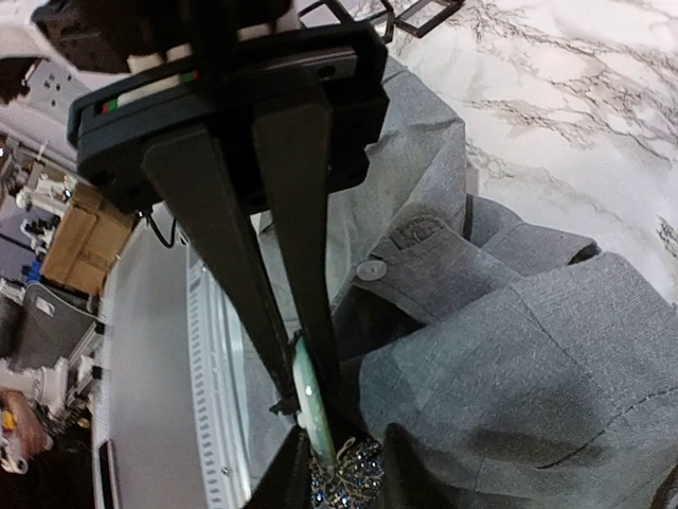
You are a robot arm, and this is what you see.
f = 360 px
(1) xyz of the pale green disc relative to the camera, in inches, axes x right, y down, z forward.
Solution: [-0.3, 1.4, 3.3]
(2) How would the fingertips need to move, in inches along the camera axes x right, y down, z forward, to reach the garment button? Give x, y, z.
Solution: [0.4, -1.8, 1.7]
